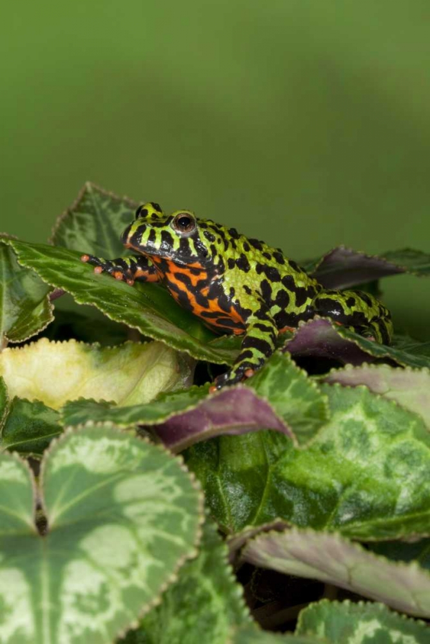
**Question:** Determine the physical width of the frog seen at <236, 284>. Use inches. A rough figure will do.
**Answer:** 1

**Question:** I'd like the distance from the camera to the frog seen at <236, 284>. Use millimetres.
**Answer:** 193

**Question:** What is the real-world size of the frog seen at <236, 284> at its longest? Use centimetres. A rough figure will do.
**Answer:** 5

